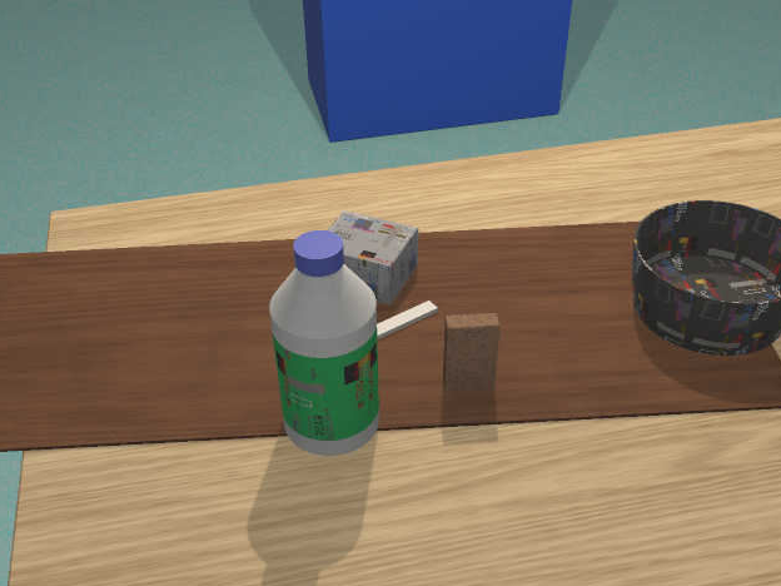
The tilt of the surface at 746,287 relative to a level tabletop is 0 degrees.
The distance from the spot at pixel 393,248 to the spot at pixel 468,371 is 14 centimeters.
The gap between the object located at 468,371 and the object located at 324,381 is 5 centimeters.
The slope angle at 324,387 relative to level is 90 degrees.
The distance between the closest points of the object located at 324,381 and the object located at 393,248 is 10 centimeters.
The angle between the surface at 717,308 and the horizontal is 86 degrees.
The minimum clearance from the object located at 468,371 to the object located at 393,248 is 9 centimeters.
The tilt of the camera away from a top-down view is 51 degrees.
